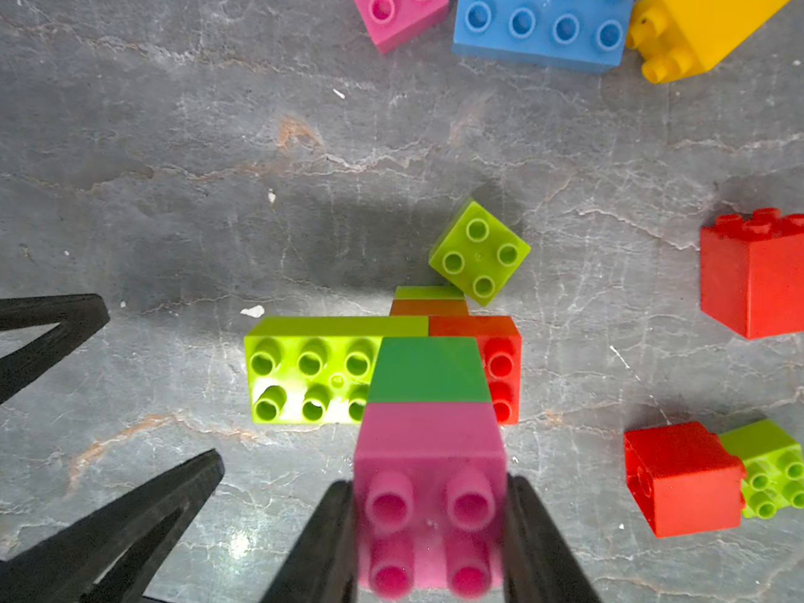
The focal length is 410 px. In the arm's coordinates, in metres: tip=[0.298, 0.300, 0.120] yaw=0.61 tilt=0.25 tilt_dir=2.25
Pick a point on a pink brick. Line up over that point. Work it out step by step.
Pink brick: pixel (430, 445)
Going straight down, the gripper lands at: (430, 499)
Gap right in the image ≈ 0.000 m
Gap up in the image ≈ 0.014 m
Image right, in the arm's axes = (cos(yaw), sin(yaw)) = (cos(0.61), sin(0.61)) = (0.820, 0.573)
Image up, in the arm's axes = (-sin(yaw), cos(yaw)) = (-0.573, 0.820)
Move = gap right × image right + gap up × image up = 0.000 × (0.820, 0.573) + 0.014 × (-0.573, 0.820) = (-0.008, 0.011) m
Target = tip + move = (0.298, 0.300) + (-0.008, 0.011) = (0.290, 0.311) m
Distance to move = √((-0.008)² + 0.011²) = 0.014 m
Lined up before moving (within 0.02 m)? 0.014 < 0.02, so yes
